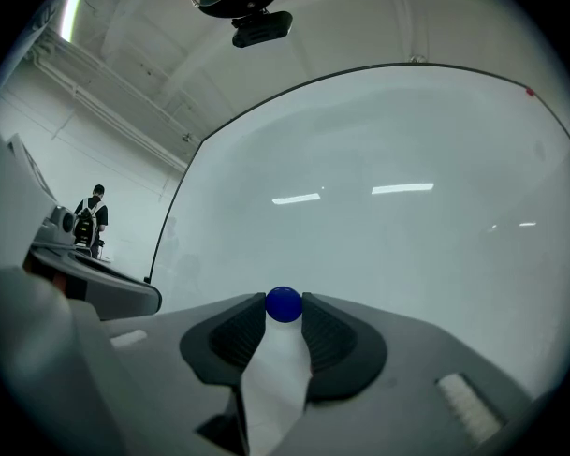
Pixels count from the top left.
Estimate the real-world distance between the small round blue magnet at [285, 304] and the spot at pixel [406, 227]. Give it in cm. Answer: Somewhere around 11.9 cm.
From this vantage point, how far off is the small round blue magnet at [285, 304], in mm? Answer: It's roughly 102 mm from the lens.
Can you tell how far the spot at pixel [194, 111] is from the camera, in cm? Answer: Around 200.1 cm.
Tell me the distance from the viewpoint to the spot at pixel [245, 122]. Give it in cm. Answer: 32.0 cm.
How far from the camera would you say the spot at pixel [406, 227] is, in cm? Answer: About 9.8 cm.
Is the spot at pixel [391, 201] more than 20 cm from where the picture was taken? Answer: No
